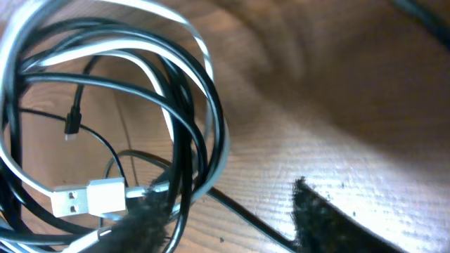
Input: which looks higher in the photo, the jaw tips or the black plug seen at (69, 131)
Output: the black plug seen at (69, 131)
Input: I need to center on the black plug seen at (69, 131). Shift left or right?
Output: left
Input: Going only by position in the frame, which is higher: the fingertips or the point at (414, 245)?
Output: the fingertips
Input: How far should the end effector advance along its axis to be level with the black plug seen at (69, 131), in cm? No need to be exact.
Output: 8
